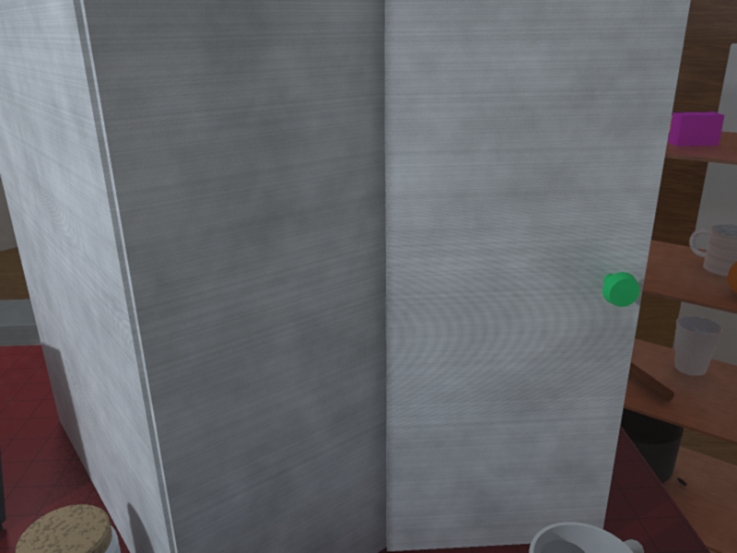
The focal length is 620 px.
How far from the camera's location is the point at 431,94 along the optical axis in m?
0.441

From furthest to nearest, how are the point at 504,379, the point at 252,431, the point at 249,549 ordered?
1. the point at 504,379
2. the point at 249,549
3. the point at 252,431

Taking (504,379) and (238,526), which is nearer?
(238,526)

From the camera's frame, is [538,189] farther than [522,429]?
No

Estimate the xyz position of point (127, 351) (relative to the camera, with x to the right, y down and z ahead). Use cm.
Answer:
(-15.9, 4.9, 40.8)

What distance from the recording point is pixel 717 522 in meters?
1.314

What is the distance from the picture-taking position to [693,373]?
4.496 feet

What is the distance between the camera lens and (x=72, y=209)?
0.437m

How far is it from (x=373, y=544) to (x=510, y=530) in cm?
13.3

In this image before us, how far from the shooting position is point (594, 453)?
0.569 metres

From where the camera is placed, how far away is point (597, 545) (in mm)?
507

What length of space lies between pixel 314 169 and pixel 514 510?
380 mm

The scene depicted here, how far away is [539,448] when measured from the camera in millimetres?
563

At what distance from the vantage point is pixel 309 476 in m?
0.513

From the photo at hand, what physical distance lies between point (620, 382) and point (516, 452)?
0.111 metres

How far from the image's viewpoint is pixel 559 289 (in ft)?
1.655

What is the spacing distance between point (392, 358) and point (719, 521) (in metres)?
1.168

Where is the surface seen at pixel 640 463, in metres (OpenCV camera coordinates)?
(0.315, 0.216, 0.718)

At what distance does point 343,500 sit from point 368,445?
5.3 centimetres

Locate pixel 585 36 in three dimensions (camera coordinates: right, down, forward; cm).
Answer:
(15.1, -16.7, 43.2)

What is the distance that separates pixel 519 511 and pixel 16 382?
731 mm

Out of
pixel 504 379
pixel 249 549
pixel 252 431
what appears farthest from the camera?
pixel 504 379
